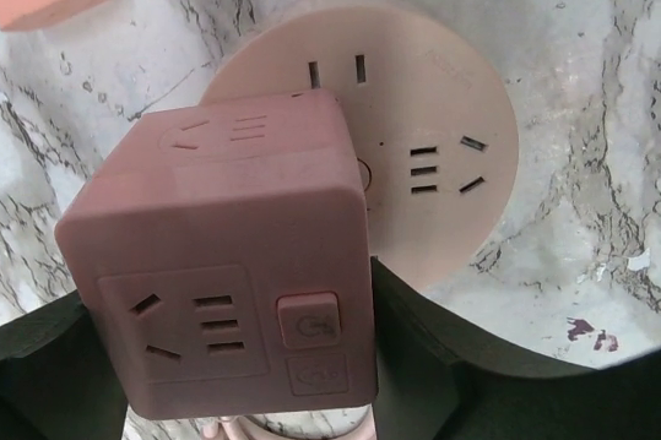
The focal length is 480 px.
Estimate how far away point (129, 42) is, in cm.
18.6
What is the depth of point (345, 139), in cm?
10.9
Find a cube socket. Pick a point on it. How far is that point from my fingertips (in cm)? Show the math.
Where the fingertips would meet: at (250, 267), depth ~ 14.9 cm
Cube socket: at (226, 238), depth ~ 9.1 cm
Ahead = object depth - fingertip depth = 9.1 - 14.9 = -5.8 cm
Right of the fingertips ~ -0.2 cm
Down from the fingertips ~ -1.3 cm
Straight-line distance = sqrt(ahead**2 + right**2 + down**2) = sqrt((-5.8)**2 + (-0.2)**2 + (-1.3)**2) = 5.9 cm
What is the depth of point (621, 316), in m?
0.180
